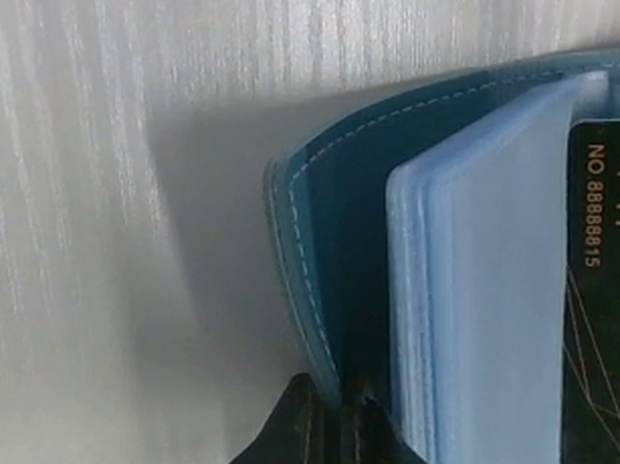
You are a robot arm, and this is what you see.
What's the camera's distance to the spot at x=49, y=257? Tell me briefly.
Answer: That's 12.5 cm.
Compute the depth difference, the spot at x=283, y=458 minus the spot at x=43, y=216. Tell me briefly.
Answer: -2.4 cm, approximately.
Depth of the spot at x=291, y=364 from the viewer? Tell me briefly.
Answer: It's about 14.7 cm away.
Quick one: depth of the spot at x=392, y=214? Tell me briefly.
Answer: It's 11.1 cm away.
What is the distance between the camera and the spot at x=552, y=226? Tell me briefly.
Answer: 14.4 cm from the camera.
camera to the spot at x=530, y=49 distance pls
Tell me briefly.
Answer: Roughly 14.7 cm.
